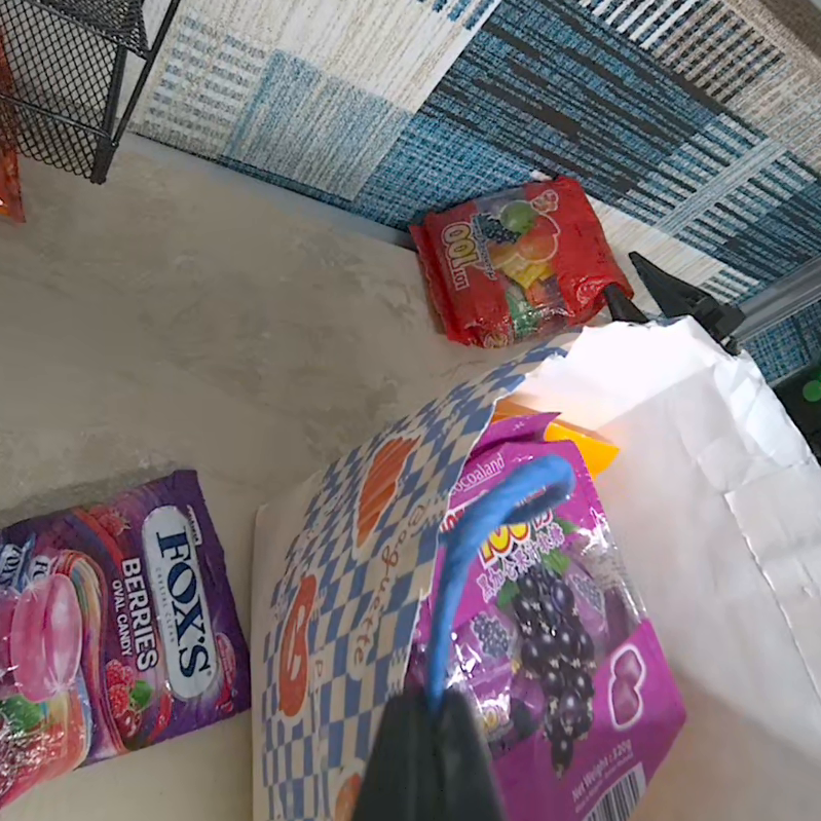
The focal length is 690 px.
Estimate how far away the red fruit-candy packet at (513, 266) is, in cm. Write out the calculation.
Physical size ~ 16.6 cm
Endpoints: (429, 292), (605, 238)
Apparent size = sqrt((605 - 429)**2 + (292 - 238)**2) = 184 px
Depth = focal length * physical size / apparent size = 690 * 16.6 / 184 = 62.3 cm
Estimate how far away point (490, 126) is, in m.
0.619
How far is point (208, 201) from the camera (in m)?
0.555
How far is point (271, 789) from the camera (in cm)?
31.0
